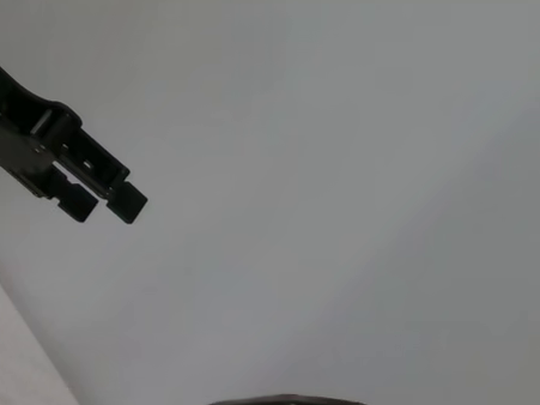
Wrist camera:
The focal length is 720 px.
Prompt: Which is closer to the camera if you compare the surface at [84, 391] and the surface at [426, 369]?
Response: the surface at [426, 369]

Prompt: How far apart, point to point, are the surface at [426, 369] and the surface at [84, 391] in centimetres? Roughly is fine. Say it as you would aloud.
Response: twenty-eight centimetres

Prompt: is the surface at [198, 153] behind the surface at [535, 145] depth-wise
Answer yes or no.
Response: yes

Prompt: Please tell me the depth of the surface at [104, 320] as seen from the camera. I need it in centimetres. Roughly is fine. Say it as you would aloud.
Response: sixty centimetres

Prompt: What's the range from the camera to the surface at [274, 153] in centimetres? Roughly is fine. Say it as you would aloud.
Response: fifty-nine centimetres

